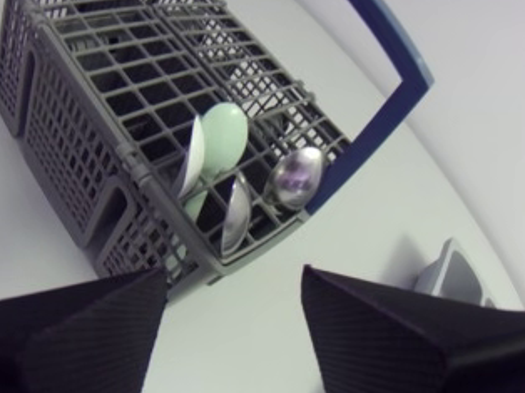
I'm curious how wide the spoon at (296,173) is. In cm, please. No need to be exact.
2 cm
